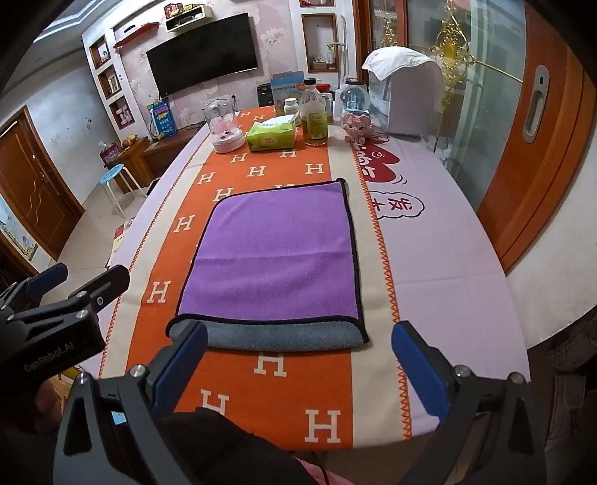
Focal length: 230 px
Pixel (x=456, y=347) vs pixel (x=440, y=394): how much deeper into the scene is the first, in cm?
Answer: 19.8
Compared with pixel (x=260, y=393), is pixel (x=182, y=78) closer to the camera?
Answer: no
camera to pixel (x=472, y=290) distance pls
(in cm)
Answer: 30.5
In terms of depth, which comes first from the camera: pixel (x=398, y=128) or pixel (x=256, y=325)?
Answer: pixel (x=256, y=325)
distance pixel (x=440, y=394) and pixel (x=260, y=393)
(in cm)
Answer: 26.1
